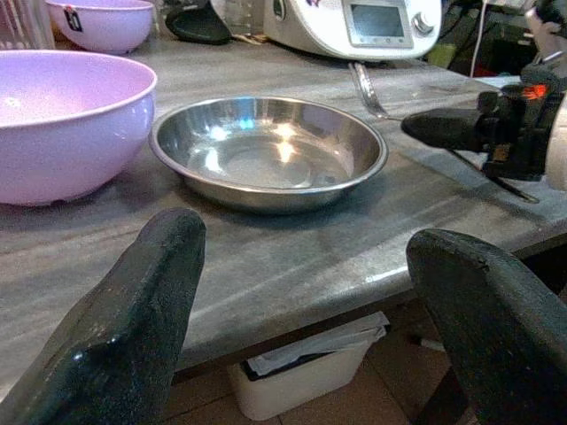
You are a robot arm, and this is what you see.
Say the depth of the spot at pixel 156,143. Somewhere near 21.9 cm.
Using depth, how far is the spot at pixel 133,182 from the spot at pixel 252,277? Approximately 11.5 cm.
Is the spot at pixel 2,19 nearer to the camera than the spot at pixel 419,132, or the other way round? The spot at pixel 419,132 is nearer the lens.
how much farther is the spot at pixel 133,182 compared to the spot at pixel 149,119 Roughly 3.2 cm.
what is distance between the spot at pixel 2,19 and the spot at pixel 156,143 The distance is about 24.1 cm.
